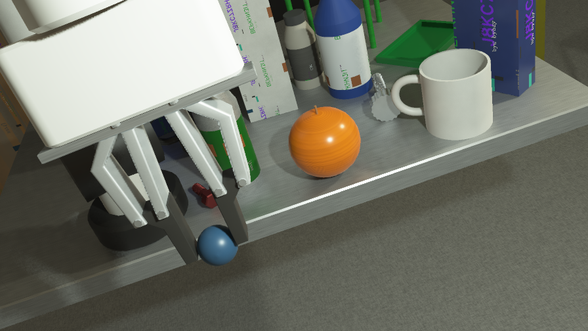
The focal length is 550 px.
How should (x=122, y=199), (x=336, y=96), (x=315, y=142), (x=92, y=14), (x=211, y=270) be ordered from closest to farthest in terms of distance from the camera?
(x=92, y=14), (x=122, y=199), (x=315, y=142), (x=336, y=96), (x=211, y=270)

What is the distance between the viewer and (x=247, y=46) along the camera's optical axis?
2.344ft

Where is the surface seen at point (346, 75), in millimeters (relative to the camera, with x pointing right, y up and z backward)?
(71, 123, -743)

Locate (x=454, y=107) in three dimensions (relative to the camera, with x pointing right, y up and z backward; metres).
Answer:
(0.177, 0.064, -0.603)

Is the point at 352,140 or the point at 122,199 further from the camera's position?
the point at 352,140

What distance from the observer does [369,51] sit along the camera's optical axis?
872mm

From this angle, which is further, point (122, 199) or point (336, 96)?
point (336, 96)

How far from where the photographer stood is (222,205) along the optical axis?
324mm

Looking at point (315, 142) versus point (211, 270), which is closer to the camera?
point (315, 142)

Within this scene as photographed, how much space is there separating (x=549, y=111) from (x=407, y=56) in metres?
0.250

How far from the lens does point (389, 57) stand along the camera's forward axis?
814 mm

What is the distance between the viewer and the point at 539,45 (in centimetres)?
193.3

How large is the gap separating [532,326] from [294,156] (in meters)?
0.953

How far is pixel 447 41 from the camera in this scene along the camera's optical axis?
31.94 inches

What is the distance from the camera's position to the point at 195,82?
0.289 m

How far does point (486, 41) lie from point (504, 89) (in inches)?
2.56

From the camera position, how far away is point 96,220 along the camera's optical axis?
611 mm

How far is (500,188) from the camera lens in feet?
5.498

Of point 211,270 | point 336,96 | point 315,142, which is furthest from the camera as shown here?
point 211,270

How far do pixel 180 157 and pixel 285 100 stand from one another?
0.165m

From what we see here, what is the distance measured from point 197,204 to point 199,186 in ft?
0.072

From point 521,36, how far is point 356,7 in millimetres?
209

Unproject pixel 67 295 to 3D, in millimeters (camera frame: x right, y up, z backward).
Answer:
(-246, -142, -596)
